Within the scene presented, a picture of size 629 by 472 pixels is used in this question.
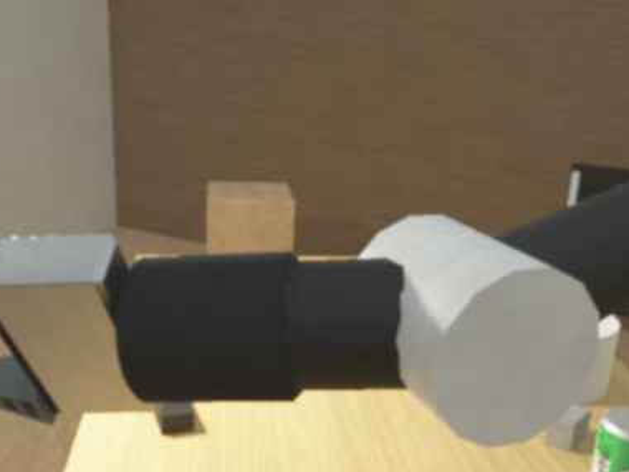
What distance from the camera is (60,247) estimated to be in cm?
32.9

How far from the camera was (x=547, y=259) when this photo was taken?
333 millimetres

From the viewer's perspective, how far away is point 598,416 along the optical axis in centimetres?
101.4

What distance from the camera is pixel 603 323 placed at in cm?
112.2

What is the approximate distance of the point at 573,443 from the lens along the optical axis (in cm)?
92.3

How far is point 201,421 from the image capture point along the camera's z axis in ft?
3.133

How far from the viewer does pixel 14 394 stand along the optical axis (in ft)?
1.239
